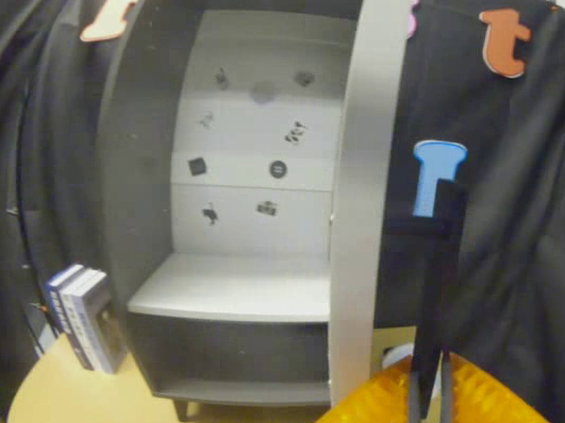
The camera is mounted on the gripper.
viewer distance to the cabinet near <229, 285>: 603 mm
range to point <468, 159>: 946 mm
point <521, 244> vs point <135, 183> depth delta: 402 mm
